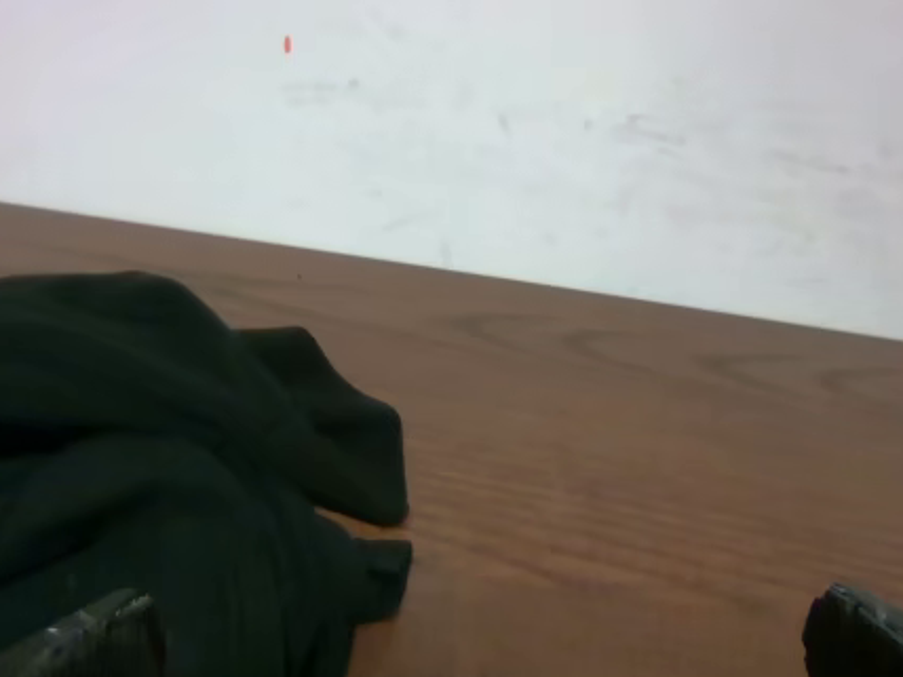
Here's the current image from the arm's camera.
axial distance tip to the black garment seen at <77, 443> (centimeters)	17.3
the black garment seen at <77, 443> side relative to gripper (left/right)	left
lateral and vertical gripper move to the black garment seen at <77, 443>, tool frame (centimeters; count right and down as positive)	-17.2, 7.7
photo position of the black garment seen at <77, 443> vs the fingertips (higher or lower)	higher
